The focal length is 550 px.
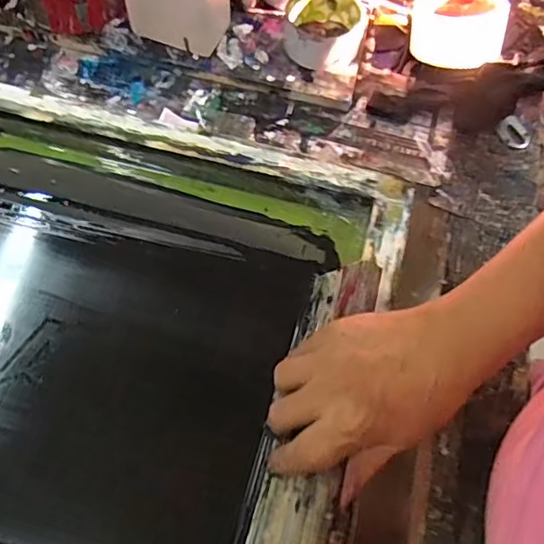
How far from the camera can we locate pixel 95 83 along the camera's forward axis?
57.9 centimetres

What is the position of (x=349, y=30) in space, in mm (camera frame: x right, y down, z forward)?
(87, -272, 594)

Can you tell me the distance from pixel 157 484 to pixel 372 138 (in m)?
0.369

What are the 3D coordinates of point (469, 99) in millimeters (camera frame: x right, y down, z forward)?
(217, -190, 584)

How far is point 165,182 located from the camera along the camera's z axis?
0.529m

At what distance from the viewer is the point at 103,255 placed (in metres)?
0.497

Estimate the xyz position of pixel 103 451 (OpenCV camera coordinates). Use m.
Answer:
(-0.124, 0.131, 0.432)

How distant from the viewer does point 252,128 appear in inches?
21.93

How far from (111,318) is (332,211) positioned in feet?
0.710

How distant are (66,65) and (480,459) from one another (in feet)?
1.804

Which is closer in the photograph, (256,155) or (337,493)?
(337,493)

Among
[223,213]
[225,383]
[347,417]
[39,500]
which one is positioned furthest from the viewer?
[223,213]

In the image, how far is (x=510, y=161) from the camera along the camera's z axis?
21.80 inches

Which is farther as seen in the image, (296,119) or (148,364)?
(296,119)

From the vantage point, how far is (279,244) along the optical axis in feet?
1.660

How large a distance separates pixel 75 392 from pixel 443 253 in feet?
1.106

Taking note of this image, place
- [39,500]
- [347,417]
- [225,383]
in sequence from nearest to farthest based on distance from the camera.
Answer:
1. [347,417]
2. [39,500]
3. [225,383]

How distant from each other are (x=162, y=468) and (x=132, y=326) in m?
0.115

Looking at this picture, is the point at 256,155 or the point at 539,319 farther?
the point at 256,155

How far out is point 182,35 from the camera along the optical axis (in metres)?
0.557

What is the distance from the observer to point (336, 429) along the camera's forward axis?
1.105 feet

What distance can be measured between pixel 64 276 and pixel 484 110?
0.456 meters

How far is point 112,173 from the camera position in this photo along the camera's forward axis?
21.12 inches
